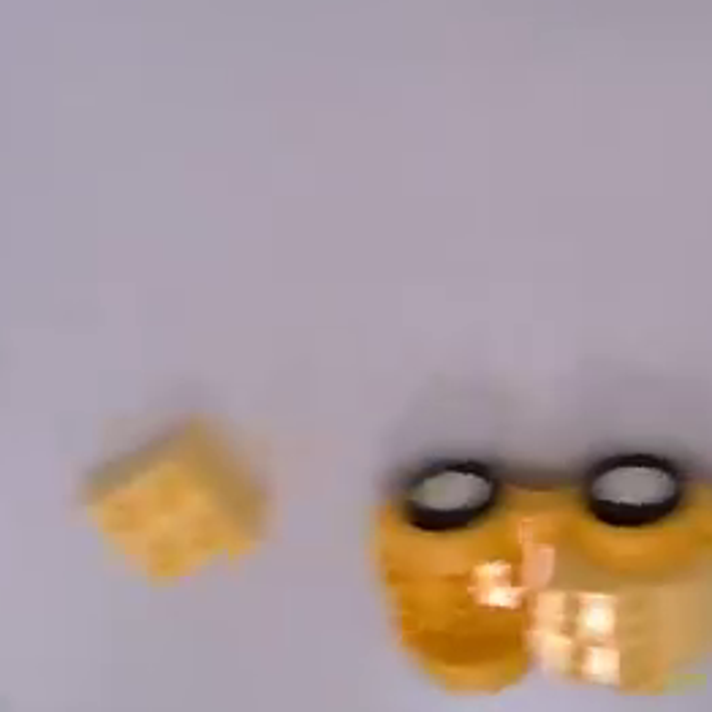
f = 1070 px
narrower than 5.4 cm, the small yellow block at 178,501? Yes.
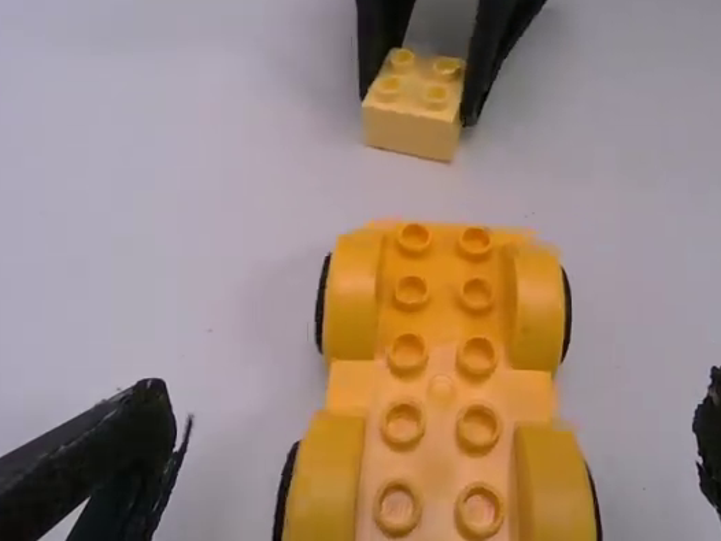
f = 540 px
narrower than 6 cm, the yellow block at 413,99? Yes.
